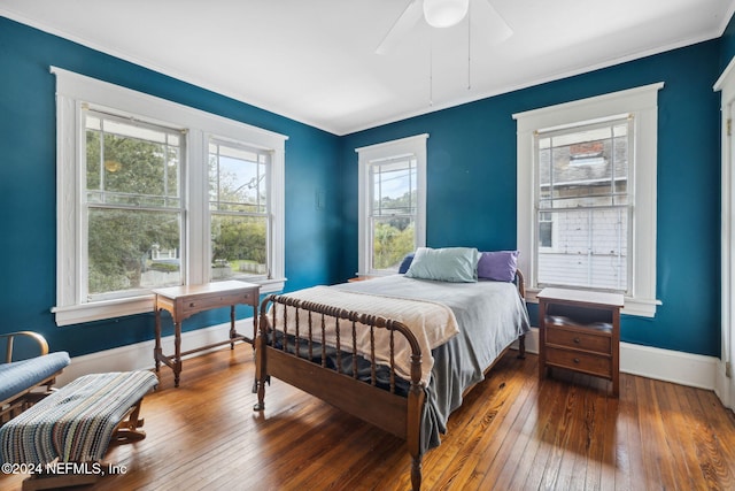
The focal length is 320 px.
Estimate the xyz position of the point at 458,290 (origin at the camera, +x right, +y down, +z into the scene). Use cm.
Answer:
(73, 36, 254)

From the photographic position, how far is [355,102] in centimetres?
374

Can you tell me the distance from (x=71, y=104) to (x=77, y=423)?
2359 millimetres

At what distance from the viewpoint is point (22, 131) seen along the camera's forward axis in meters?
2.28

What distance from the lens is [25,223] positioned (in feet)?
7.54

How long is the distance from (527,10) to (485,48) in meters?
0.46

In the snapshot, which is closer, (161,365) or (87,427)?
(87,427)

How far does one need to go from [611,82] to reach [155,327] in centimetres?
459

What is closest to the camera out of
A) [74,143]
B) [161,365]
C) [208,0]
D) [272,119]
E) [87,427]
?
[87,427]

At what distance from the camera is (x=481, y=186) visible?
3.56 meters

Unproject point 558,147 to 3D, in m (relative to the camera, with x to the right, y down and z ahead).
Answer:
(1.88, -0.96, 3.14)

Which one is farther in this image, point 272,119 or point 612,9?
point 272,119

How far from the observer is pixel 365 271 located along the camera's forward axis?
15.0 ft

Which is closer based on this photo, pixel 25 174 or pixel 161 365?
pixel 25 174

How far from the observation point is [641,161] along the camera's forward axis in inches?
107

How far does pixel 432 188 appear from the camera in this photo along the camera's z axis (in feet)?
12.9

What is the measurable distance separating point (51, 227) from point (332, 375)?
2.41 m

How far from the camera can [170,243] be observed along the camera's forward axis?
10.3 feet

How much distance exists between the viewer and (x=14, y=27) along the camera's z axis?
223cm

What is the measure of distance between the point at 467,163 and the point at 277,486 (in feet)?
11.0

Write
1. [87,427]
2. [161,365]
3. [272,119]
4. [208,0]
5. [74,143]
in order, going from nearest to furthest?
[87,427] < [208,0] < [74,143] < [161,365] < [272,119]

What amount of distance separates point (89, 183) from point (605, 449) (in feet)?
13.3

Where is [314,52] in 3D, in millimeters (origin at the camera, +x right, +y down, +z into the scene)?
(-450, -1625, 2691)
